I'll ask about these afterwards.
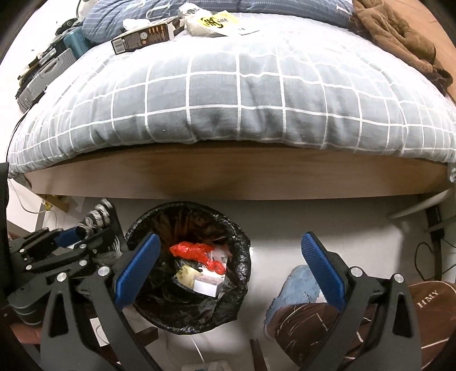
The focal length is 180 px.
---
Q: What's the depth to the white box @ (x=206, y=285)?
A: The camera is separated from the white box @ (x=206, y=285) by 17.2 inches.
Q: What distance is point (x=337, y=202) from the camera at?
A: The z-distance from the camera to point (x=337, y=202) is 23.3 inches.
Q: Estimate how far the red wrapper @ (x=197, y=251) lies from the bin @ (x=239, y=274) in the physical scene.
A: The bin @ (x=239, y=274) and the red wrapper @ (x=197, y=251) sit about 9.1 inches from each other.
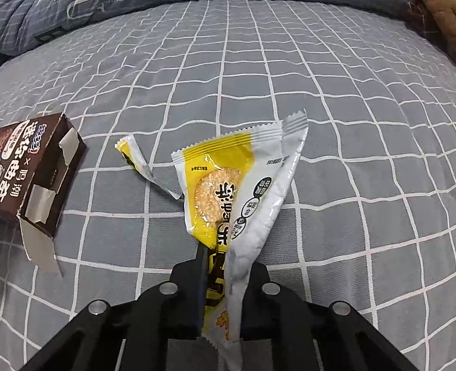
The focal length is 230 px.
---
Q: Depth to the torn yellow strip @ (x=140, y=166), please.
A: Measured from the camera, the torn yellow strip @ (x=140, y=166) is 6.0 inches away.
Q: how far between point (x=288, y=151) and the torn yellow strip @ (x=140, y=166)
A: The segment joining point (x=288, y=151) and the torn yellow strip @ (x=140, y=166) has a length of 4.2 inches.
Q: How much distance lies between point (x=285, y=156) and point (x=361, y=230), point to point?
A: The distance of point (x=285, y=156) from point (x=361, y=230) is about 3.3 inches.
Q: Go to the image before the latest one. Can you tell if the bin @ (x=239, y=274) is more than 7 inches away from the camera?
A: yes
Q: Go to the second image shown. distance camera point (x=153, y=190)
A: Measured from the camera, point (x=153, y=190) is 6.0 inches away.
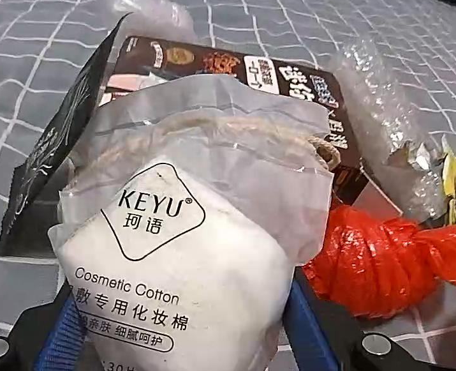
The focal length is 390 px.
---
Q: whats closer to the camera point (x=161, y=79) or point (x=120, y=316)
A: Of the two, point (x=161, y=79) and point (x=120, y=316), the one nearest the camera is point (x=120, y=316).
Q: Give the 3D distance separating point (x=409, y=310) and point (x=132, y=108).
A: The segment joining point (x=409, y=310) and point (x=132, y=108) has a length of 7.2 inches.
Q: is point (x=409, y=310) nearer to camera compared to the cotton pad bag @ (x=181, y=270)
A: no
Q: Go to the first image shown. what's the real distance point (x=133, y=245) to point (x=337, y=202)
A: The distance separating point (x=133, y=245) and point (x=337, y=202) is roughly 27.1 inches.
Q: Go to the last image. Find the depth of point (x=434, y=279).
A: The camera is separated from point (x=434, y=279) by 7.1 inches.
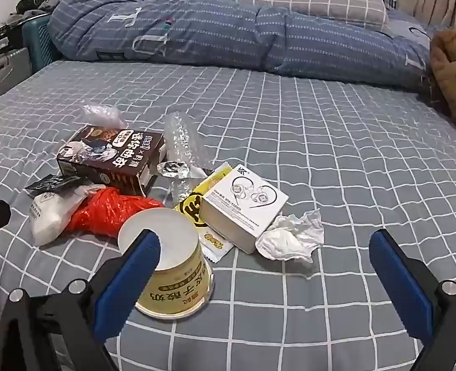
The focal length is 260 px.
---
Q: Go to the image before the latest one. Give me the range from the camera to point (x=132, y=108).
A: Measured from the camera, point (x=132, y=108) is 5.5 inches away.
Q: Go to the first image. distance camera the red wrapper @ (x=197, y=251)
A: From the look of it, the red wrapper @ (x=197, y=251) is 19.2 inches from the camera.
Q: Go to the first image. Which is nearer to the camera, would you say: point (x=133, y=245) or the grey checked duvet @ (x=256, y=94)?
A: From the camera's viewpoint, the closer of point (x=133, y=245) and the grey checked duvet @ (x=256, y=94) is the grey checked duvet @ (x=256, y=94).
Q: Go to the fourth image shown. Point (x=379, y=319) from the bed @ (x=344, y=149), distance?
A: Straight-line distance, point (x=379, y=319) to the bed @ (x=344, y=149): 12.1 inches.
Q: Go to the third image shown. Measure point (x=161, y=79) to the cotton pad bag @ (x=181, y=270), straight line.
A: The direct distance between point (x=161, y=79) and the cotton pad bag @ (x=181, y=270) works out to 5.8 inches.
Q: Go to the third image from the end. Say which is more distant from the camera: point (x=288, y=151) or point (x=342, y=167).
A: When point (x=288, y=151) and point (x=342, y=167) are compared by camera distance, the farther is point (x=342, y=167).
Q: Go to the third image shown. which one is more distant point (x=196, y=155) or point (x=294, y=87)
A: Between point (x=294, y=87) and point (x=196, y=155), the one that lies farther from the camera is point (x=294, y=87).
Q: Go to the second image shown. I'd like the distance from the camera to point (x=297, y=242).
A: The camera is separated from point (x=297, y=242) by 5.1 inches.
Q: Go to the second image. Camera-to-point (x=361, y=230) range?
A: Point (x=361, y=230) has a depth from the camera of 5.1 inches.
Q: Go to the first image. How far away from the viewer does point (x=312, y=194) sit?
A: Point (x=312, y=194) is at a depth of 13.1 inches.
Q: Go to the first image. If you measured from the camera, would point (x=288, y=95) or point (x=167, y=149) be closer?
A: When point (x=288, y=95) and point (x=167, y=149) are compared by distance to the camera, the closer is point (x=288, y=95).
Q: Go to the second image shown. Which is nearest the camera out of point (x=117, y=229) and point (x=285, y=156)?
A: Of point (x=117, y=229) and point (x=285, y=156), the lower depth value goes to point (x=285, y=156).
